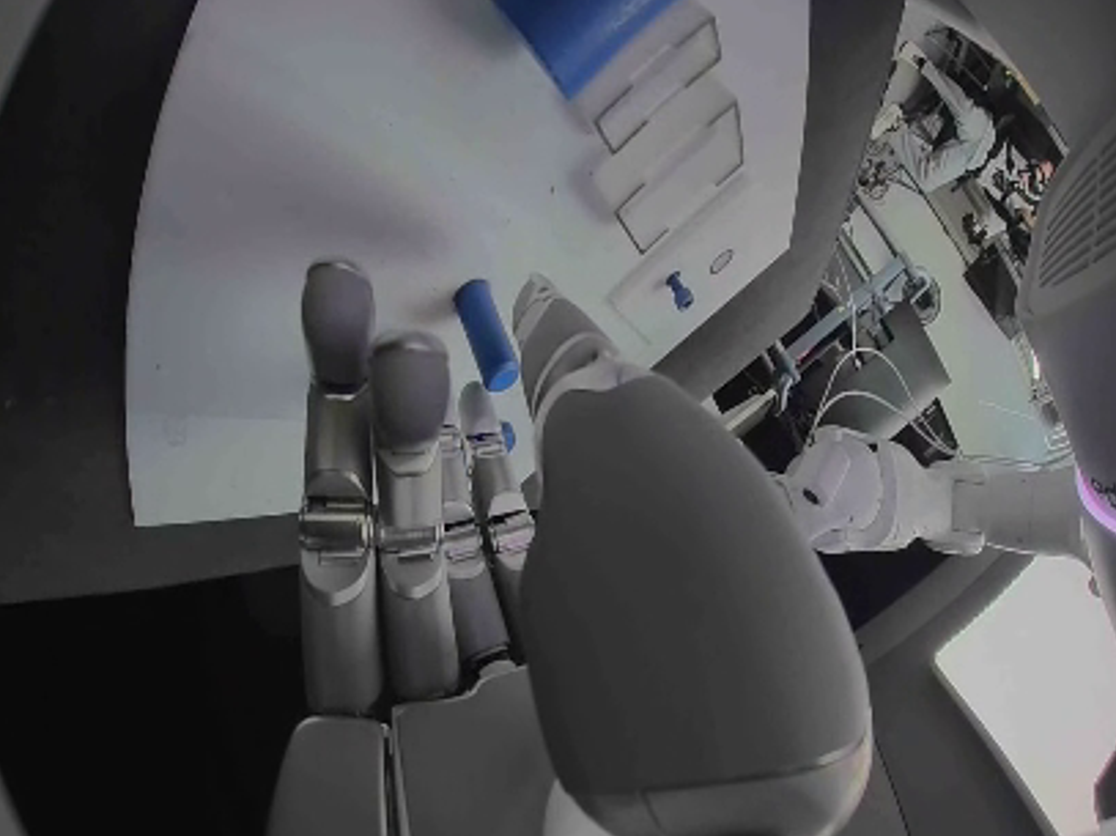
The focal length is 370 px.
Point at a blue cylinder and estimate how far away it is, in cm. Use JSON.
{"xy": [481, 322], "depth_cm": 13.8}
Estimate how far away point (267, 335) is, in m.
0.100
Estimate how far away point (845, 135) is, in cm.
20.9
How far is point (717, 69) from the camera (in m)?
0.123
